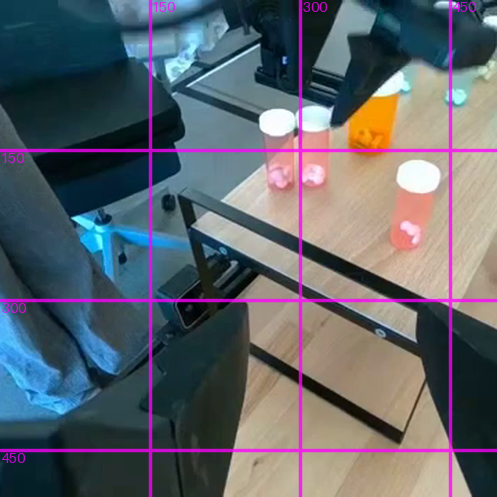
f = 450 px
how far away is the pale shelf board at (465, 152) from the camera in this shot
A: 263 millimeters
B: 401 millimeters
B: 401 millimeters
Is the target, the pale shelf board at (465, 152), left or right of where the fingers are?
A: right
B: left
A: right
